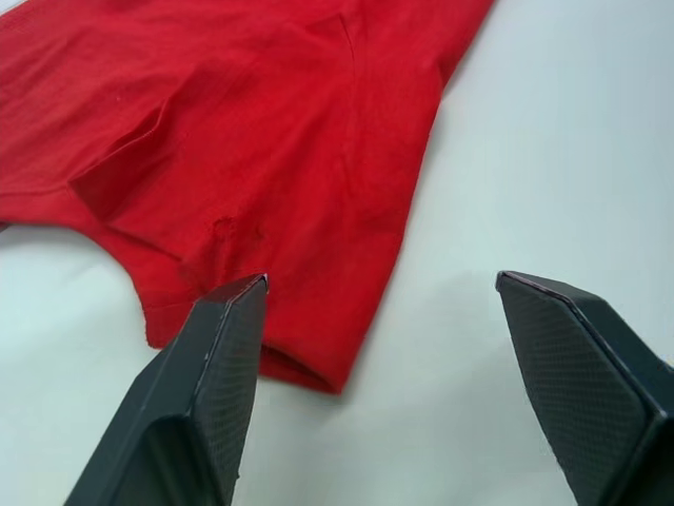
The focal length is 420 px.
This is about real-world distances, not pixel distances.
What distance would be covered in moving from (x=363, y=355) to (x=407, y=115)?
84mm

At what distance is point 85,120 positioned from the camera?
20.2 cm

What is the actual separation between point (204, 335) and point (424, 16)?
0.167m

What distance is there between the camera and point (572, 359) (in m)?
0.070

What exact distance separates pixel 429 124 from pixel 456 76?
0.132 ft

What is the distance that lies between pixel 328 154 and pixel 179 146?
69mm

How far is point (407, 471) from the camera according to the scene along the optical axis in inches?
3.76

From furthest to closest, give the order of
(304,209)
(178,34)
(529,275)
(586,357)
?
(178,34)
(304,209)
(529,275)
(586,357)

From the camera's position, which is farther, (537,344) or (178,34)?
(178,34)

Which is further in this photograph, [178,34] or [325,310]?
[178,34]

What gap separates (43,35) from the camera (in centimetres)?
24.7

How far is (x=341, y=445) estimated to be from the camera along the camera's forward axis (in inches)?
4.02

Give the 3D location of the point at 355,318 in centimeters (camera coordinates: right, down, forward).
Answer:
(0.5, 1.8, 11.3)

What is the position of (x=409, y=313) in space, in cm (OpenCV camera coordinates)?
(2.0, 1.7, 11.6)

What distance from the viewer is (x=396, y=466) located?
0.097 meters

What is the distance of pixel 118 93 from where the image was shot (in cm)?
20.4

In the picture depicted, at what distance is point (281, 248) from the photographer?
12.9cm

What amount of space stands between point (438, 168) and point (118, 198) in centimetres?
12.3

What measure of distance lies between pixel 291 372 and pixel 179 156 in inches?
4.11

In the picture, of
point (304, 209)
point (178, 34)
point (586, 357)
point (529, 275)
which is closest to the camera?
point (586, 357)

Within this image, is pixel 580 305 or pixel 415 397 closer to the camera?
pixel 580 305

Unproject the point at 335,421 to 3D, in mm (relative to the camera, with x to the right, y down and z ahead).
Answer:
(-1, 43, 105)

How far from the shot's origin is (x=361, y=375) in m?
0.110
